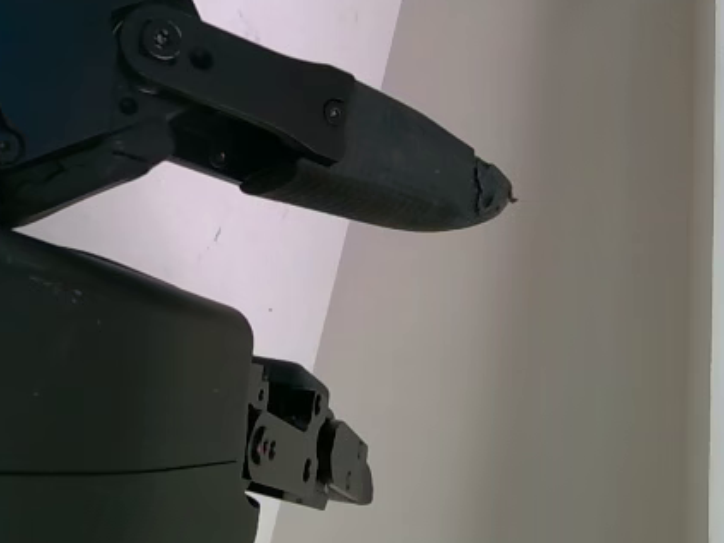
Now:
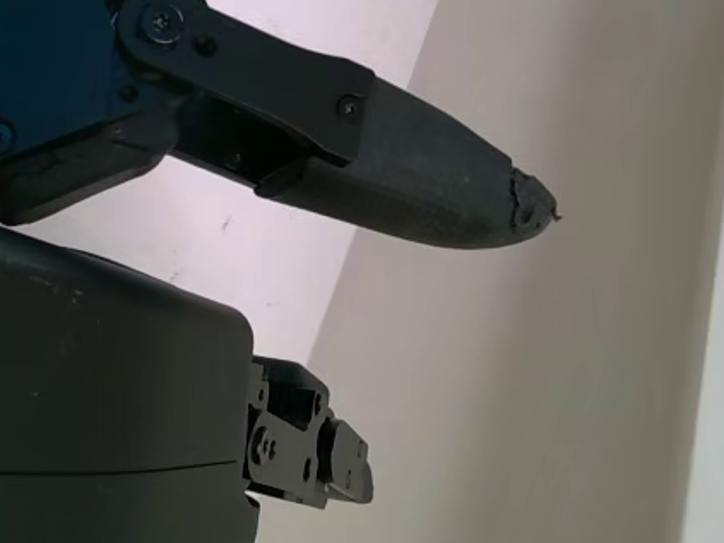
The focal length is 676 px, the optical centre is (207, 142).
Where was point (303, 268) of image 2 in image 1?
[300, 266]
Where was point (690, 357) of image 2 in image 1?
[696, 310]
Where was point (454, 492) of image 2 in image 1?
[476, 474]
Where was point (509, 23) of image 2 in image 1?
out of view
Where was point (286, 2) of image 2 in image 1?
out of view
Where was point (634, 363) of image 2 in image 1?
[641, 324]
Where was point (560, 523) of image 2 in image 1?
[585, 493]
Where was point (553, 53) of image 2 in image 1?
[527, 18]
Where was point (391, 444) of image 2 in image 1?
[407, 433]
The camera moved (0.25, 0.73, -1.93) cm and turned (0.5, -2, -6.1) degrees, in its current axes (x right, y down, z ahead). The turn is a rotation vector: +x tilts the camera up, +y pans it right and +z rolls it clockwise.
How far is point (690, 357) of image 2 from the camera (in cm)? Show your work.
Match in image 1: (696, 310)
Lens distortion: small
With the camera's turn undone = (696, 310) rotated by (-0.5, 2, 6.1) degrees = (712, 375)
Parallax in x = 712 − 690 = 22 px
Pixels from centre = 712 − 207 = 505 px
Depth = (focal length × move right − pixels from centre × move ahead) / parallax = (676 × 0.25 − 505 × (-1.93)) / 22 = (169 − (-974.65)) / 22 = 1143.65 / 22 = 52.0 cm
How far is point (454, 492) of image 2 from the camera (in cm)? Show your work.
Match in image 1: (476, 474)
Lens distortion: small
With the camera's turn undone = (476, 474) rotated by (-0.5, 2, 6.1) degrees = (467, 515)
Parallax in y = 515 − 492 = 23 px
Pixels from centre = 515 − 142 = 373 px
Depth = (focal length × move down − pixels from centre × move ahead) / parallax = (676 × 0.73 − 373 × (-1.93)) / 23 = (493.48 − (-719.89)) / 23 = 1213.37 / 23 = 52.8 cm
